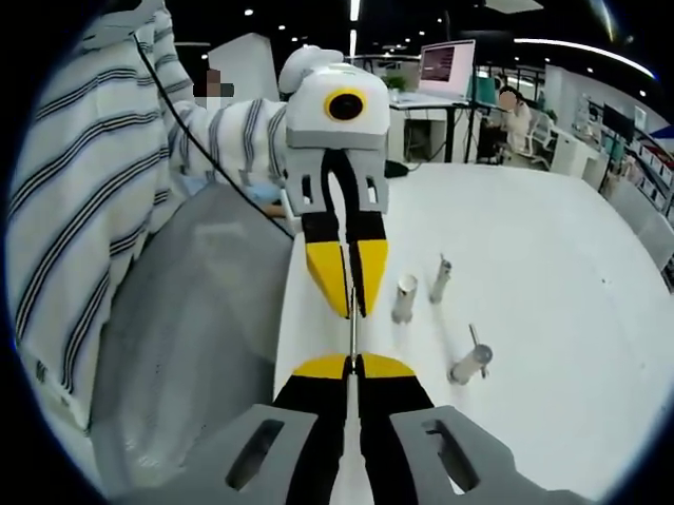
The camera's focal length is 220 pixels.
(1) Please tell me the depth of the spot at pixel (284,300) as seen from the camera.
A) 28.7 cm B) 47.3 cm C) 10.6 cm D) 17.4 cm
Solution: A
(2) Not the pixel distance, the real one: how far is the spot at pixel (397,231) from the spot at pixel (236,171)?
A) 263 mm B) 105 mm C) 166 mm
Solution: A
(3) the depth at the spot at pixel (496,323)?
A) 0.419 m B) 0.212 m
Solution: B
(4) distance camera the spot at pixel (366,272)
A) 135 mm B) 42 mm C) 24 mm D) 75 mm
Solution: A
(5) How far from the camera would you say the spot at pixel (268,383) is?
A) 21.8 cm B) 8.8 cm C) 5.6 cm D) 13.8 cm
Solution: A
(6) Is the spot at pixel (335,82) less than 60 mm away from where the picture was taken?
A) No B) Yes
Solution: A
